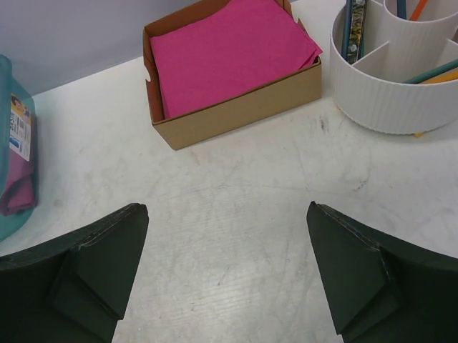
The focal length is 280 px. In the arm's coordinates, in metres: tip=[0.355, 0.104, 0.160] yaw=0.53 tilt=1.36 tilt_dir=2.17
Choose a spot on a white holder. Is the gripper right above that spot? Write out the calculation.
White holder: at (403, 49)
Spot straight below the gripper: (272, 259)
Error right in the image ≈ 0.143 m
Error up in the image ≈ 0.159 m
Image right, in the arm's axes = (cos(yaw), sin(yaw)) = (cos(0.53), sin(0.53)) = (0.863, 0.506)
Image up, in the arm's axes = (-sin(yaw), cos(yaw)) = (-0.506, 0.863)
Move = error right · image right + error up · image up = 0.143 · (0.863, 0.506) + 0.159 · (-0.506, 0.863) = (0.043, 0.210) m
New position = tip + move = (0.355, 0.104) + (0.043, 0.210) = (0.398, 0.314) m
Distance to move = √(0.043² + 0.210²) = 0.214 m
Lined up (within 0.02 m)? 0.214 ≥ 0.02, so no
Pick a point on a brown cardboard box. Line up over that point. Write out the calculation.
Brown cardboard box: at (299, 87)
Spot straight below the gripper: (272, 259)
Error right in the image ≈ 0.051 m
Error up in the image ≈ 0.187 m
Image right, in the arm's axes = (cos(yaw), sin(yaw)) = (cos(0.53), sin(0.53)) = (0.863, 0.506)
Image up, in the arm's axes = (-sin(yaw), cos(yaw)) = (-0.506, 0.863)
Move = error right · image right + error up · image up = 0.051 · (0.863, 0.506) + 0.187 · (-0.506, 0.863) = (-0.051, 0.187) m
New position = tip + move = (0.355, 0.104) + (-0.051, 0.187) = (0.304, 0.291) m
Distance to move = √((-0.051)² + 0.187²) = 0.194 m
Lined up before moving (within 0.02 m)? 0.194 ≥ 0.02, so no
